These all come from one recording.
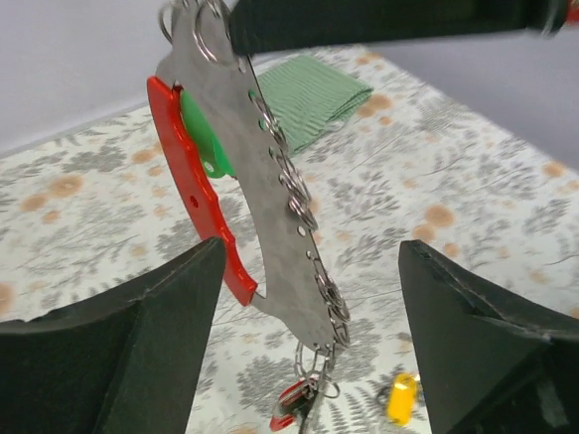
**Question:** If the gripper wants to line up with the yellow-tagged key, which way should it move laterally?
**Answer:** Right.

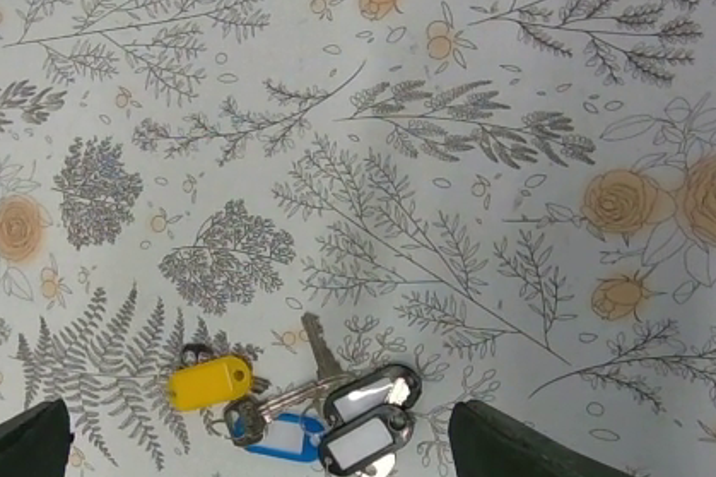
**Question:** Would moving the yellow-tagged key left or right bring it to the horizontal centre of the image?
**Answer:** Right.

